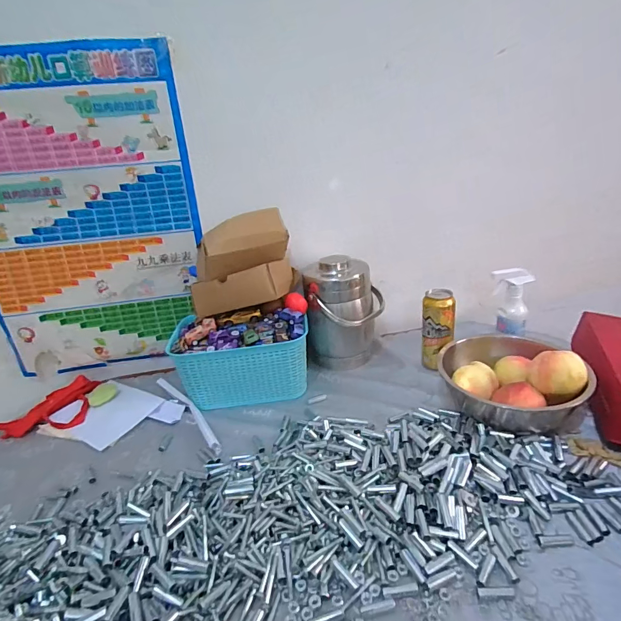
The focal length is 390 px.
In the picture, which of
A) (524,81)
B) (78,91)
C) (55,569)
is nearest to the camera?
(55,569)

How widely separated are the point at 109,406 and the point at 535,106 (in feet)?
3.897

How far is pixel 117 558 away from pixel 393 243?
0.841 meters

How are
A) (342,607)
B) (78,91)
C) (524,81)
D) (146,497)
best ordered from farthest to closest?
(524,81)
(78,91)
(146,497)
(342,607)

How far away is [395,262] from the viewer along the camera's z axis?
1.016m

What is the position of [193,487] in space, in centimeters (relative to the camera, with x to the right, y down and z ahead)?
(-18.0, 27.2, 60.3)

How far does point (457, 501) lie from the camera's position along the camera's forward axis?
0.516 meters

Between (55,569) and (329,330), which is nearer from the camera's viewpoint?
(55,569)

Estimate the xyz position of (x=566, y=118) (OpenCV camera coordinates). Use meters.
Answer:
(0.615, -0.461, 0.941)

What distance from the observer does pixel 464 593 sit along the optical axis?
1.432ft

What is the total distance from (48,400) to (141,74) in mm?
701

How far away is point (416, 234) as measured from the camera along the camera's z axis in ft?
3.316

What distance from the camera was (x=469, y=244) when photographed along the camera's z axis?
3.364 ft

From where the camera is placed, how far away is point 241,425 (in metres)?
0.742

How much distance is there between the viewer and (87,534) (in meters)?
0.528

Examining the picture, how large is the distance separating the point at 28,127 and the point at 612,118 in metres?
1.297

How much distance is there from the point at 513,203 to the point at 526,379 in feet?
1.760

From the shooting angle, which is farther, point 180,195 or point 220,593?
point 180,195

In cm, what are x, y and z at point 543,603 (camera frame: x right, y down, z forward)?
(25.1, 31.6, 42.2)

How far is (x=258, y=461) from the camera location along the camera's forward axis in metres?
0.618

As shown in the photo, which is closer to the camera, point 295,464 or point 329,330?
point 295,464

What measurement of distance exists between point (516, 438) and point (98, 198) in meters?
0.902

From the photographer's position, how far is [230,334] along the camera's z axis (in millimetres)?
778
